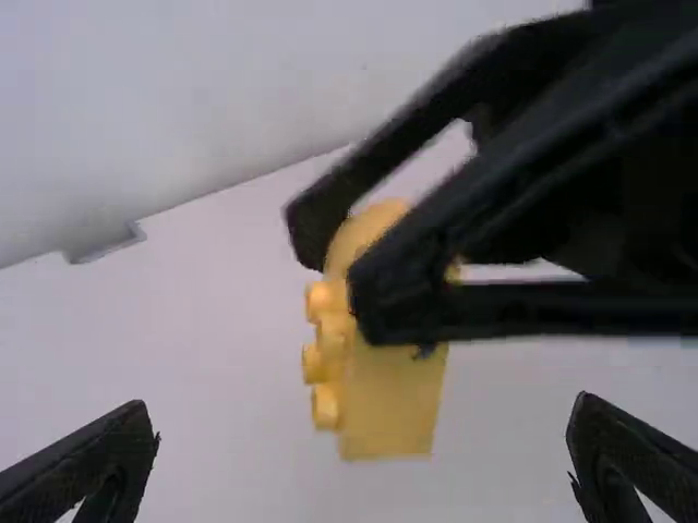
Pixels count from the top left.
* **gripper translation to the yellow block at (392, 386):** 0.7 centimeters right; 1.1 centimeters up; 0.1 centimeters back
